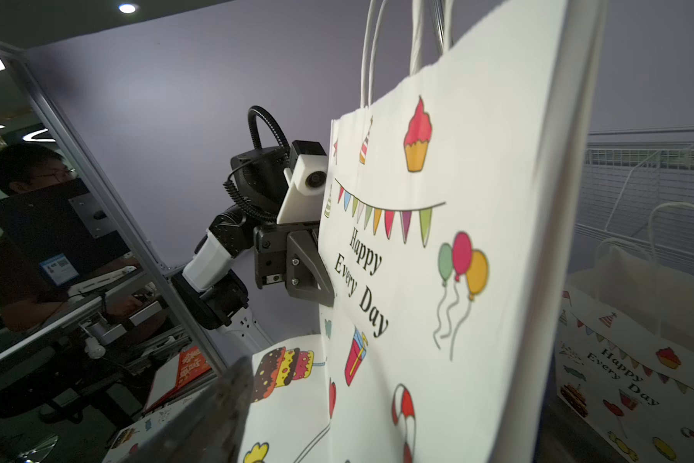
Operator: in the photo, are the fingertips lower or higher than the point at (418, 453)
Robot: Higher.
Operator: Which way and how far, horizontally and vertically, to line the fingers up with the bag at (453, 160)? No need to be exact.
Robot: 26 mm to the right, 69 mm up.
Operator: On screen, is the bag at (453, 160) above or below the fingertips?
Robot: Above.
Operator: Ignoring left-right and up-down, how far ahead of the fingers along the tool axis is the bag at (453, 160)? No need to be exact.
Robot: 17 mm.
